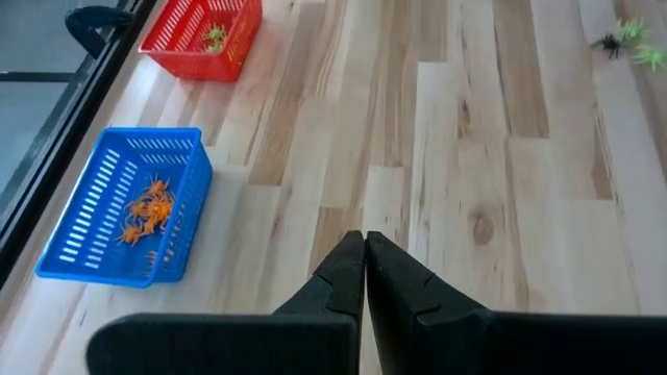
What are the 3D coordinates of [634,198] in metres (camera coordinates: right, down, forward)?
(0.265, 0.007, 0.296)

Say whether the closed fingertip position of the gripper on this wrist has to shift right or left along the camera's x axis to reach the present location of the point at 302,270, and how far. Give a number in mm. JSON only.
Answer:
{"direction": "left", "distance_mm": 40}

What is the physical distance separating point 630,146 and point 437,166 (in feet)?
0.591

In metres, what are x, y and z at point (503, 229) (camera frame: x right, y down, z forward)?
(0.151, 0.035, 0.301)

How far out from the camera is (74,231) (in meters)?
0.315

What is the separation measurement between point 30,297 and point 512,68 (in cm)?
56.4

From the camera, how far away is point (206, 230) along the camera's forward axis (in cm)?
34.3

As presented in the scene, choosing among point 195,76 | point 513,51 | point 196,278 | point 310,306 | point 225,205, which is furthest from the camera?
point 195,76

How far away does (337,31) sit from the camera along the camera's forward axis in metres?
0.442

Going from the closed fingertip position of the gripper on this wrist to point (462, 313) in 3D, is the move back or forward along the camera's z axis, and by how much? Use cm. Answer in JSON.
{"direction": "back", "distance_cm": 5.0}

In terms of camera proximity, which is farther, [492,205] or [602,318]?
[492,205]

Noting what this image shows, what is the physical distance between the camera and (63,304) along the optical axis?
0.330 m

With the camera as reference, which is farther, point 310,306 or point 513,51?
point 513,51

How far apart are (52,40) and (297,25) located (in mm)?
2331

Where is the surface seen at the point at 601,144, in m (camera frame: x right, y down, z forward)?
(0.257, -0.045, 0.322)

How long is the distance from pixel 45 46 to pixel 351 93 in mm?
2452

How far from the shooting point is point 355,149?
0.360m

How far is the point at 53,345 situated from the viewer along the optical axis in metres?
0.313

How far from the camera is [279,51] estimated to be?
44.2 centimetres

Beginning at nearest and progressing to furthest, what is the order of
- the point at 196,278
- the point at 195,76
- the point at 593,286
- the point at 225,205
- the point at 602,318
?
the point at 602,318 < the point at 593,286 < the point at 196,278 < the point at 225,205 < the point at 195,76

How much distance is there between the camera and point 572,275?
27.7 cm

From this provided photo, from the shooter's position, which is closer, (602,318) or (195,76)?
(602,318)

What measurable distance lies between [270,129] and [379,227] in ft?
0.562

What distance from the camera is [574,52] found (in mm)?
374

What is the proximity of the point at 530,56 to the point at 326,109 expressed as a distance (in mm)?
240

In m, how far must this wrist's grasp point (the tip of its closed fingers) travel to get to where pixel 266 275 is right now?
0.226

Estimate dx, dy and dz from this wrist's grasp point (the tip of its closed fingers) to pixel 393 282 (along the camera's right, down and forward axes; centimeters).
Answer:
(0.2, 0.1, -3.7)
